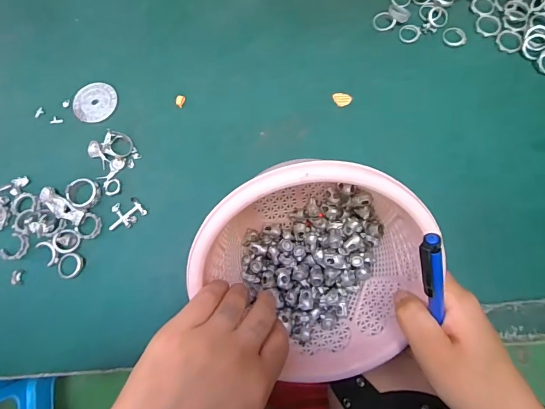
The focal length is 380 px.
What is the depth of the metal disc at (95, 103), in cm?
37.8
